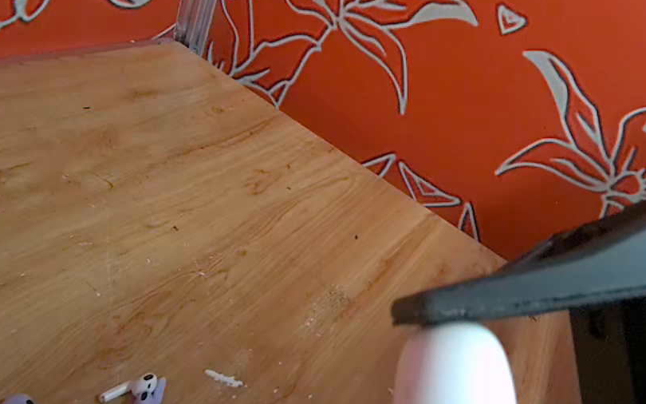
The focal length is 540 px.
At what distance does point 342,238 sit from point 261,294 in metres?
0.133

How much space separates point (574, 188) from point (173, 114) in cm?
52.6

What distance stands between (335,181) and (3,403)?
40.8 centimetres

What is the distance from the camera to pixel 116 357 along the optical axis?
0.433m

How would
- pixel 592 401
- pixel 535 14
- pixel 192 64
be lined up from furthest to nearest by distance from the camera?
pixel 192 64 → pixel 535 14 → pixel 592 401

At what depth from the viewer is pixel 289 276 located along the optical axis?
54.6 centimetres

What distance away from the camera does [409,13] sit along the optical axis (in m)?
0.732

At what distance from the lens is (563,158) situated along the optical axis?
684mm

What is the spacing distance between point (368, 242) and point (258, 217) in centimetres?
12.5

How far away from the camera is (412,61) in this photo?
75.3 cm

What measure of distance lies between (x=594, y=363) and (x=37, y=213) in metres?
0.485

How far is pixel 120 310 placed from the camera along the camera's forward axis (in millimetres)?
465

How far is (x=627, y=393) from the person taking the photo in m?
0.132

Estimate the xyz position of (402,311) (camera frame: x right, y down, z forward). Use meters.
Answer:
(0.015, 0.019, 0.099)

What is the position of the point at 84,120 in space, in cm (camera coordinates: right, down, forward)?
(-23.9, -8.2, 63.6)

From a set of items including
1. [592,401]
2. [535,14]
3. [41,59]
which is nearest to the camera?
[592,401]

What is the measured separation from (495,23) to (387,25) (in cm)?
15.9

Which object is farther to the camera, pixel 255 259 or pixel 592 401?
pixel 255 259

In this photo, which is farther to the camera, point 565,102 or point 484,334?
point 565,102

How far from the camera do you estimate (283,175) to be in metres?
0.680

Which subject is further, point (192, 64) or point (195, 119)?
point (192, 64)

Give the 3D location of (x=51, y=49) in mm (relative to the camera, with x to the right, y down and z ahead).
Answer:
(-322, -180, 752)

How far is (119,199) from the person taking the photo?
0.561 meters
